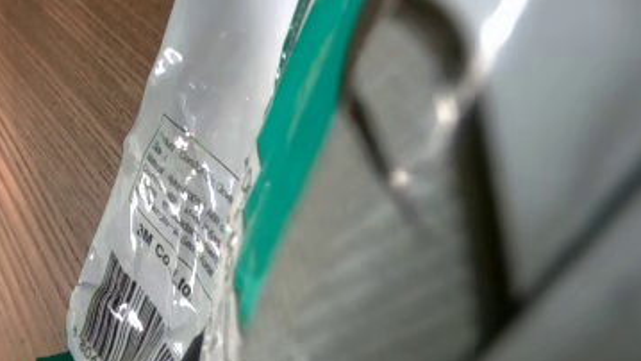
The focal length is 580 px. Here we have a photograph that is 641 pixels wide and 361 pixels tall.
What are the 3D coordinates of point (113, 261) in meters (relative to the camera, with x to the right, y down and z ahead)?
(-0.056, 0.022, 0.152)

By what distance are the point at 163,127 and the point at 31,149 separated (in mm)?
82

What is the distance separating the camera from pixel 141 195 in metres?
0.14

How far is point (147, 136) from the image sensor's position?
0.14m

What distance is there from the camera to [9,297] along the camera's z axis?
20.7cm

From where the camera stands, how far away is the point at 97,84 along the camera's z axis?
16.0 centimetres

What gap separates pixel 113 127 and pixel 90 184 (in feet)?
0.07

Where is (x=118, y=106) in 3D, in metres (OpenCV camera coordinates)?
(-0.055, -0.020, 0.152)

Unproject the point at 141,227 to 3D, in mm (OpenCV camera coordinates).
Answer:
(-45, 12, 143)

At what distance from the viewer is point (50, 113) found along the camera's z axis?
7.08 inches

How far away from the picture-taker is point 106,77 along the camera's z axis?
0.16 meters

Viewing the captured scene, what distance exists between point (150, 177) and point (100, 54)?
44mm

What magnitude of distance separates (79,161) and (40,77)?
0.04 meters

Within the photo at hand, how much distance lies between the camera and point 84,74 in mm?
165

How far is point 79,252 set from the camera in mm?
169

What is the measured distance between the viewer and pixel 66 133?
0.17 m

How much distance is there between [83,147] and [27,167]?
0.04m

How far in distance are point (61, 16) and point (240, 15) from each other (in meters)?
0.09
